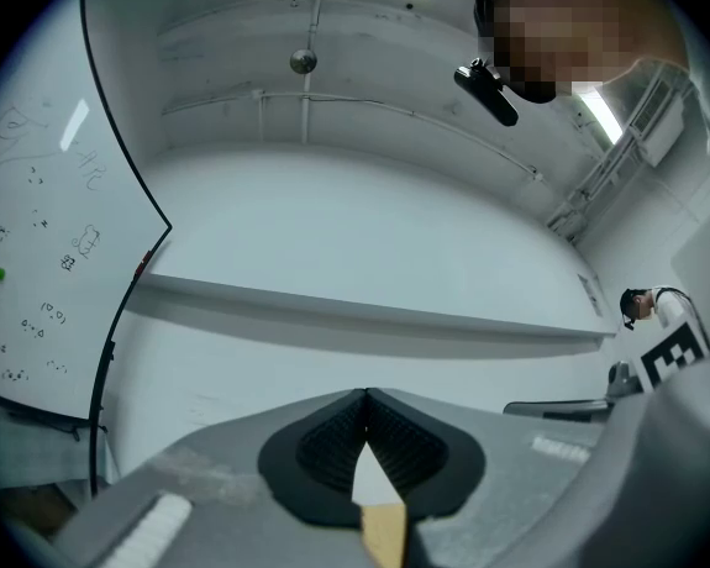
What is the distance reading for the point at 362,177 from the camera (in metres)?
1.200

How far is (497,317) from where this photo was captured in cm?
73.5

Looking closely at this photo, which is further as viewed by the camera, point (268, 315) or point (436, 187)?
point (436, 187)

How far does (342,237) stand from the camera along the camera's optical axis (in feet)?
2.720

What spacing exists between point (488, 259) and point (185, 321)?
62.57 inches

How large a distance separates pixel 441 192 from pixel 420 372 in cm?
133.3

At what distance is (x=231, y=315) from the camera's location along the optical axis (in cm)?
69.5

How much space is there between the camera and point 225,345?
628 millimetres

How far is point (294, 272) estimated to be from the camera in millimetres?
685

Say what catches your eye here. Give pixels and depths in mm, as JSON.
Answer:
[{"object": "narrow ledge", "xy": [366, 314], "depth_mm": 739}]

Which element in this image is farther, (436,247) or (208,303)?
(436,247)

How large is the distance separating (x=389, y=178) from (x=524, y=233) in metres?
1.327

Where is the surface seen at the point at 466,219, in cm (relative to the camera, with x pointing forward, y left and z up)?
(116.3, -78.0, 46.6)

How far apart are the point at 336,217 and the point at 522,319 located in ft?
3.627

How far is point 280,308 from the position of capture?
0.734 m

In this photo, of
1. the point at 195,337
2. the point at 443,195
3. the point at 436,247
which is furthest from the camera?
the point at 443,195

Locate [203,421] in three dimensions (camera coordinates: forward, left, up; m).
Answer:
(0.457, 0.550, -0.487)

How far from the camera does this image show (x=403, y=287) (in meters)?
0.732
